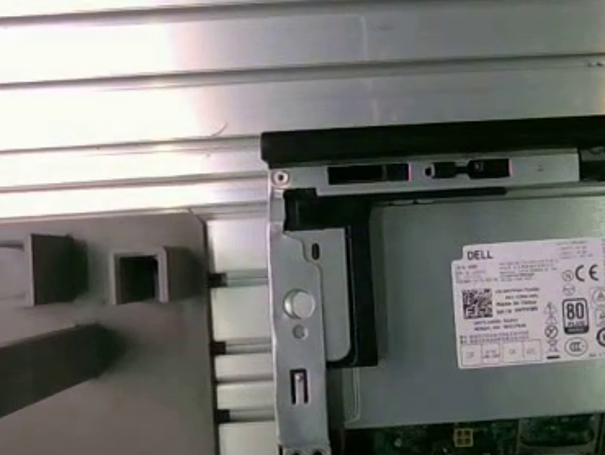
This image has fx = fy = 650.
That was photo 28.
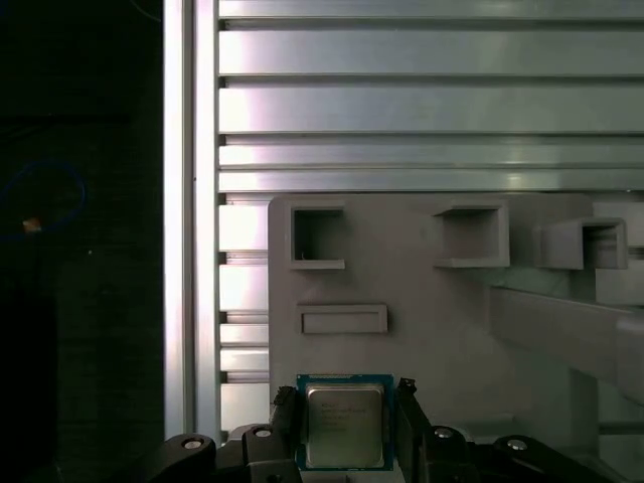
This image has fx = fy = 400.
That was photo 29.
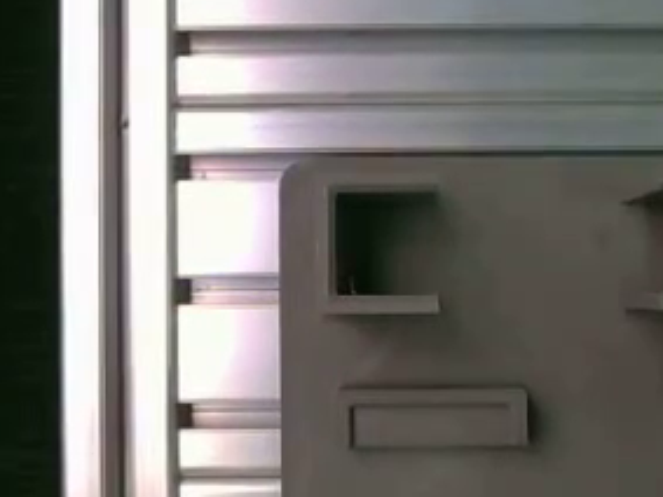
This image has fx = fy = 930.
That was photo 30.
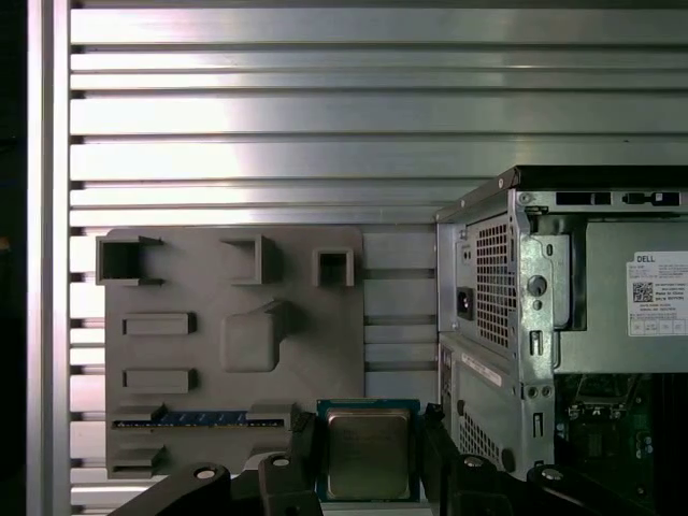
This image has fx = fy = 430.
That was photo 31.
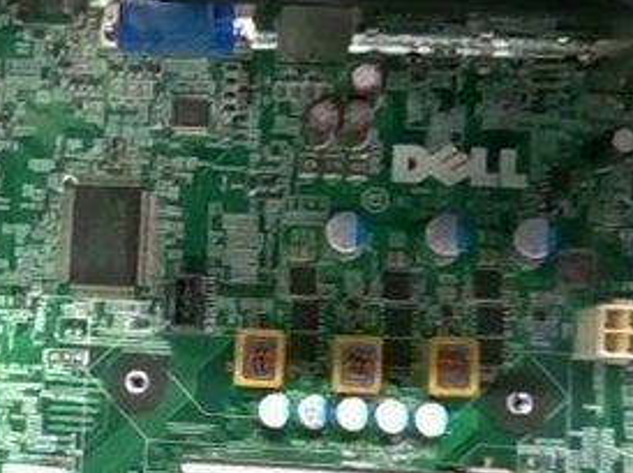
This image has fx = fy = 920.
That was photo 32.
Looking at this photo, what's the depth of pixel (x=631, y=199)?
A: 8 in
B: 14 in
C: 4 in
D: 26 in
A
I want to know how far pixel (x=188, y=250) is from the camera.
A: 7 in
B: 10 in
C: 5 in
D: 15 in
A
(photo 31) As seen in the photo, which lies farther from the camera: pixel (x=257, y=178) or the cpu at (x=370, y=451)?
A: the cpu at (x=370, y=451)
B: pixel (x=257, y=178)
B
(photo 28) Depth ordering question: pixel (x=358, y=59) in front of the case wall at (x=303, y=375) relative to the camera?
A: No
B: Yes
A
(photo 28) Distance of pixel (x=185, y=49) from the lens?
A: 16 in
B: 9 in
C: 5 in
A
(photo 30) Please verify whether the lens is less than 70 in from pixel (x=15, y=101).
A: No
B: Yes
B
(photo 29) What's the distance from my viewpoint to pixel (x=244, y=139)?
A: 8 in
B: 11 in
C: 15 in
B
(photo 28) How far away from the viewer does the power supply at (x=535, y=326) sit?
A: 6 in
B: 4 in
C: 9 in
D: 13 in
C
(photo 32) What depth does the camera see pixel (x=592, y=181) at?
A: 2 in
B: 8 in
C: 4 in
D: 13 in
B
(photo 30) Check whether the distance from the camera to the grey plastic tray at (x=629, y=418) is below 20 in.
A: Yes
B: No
A
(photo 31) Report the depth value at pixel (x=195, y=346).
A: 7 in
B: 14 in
B
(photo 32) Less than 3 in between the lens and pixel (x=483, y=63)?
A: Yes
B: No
B
